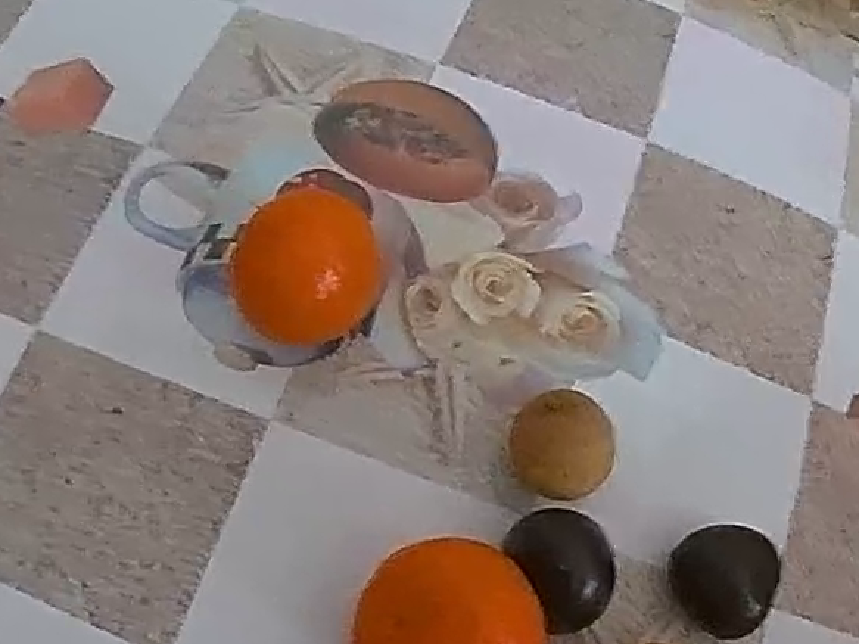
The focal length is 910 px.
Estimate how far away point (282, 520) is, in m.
0.21
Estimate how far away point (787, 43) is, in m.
0.29
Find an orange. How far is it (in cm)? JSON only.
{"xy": [445, 622], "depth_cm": 17.1}
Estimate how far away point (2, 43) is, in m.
0.24
